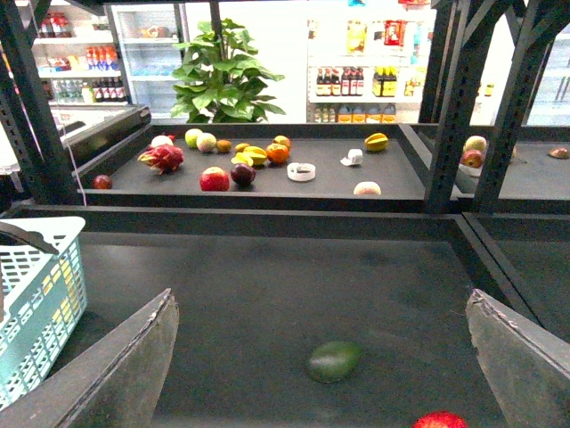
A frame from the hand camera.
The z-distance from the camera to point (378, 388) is 549 mm.
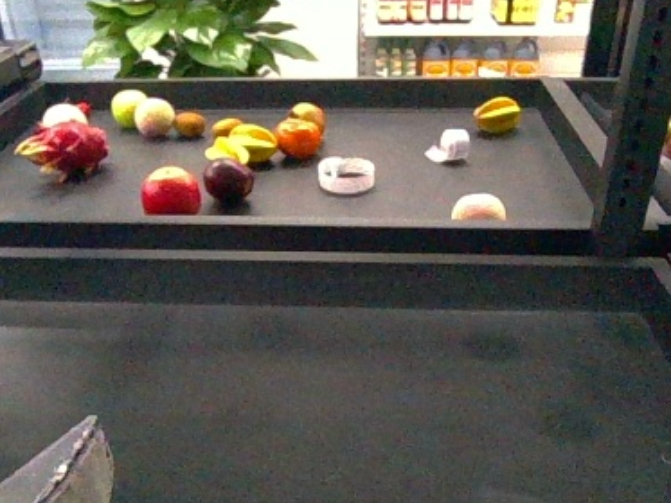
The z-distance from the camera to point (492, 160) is 1335 mm.
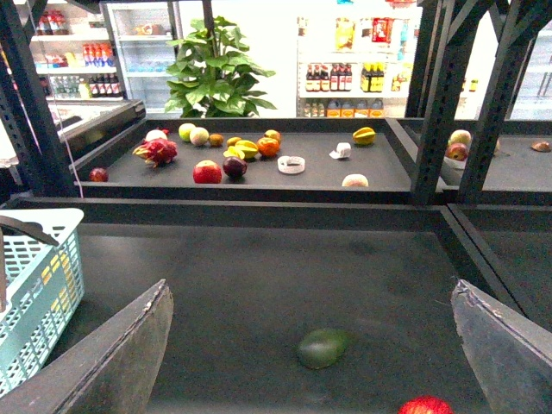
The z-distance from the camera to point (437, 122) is 801 mm.
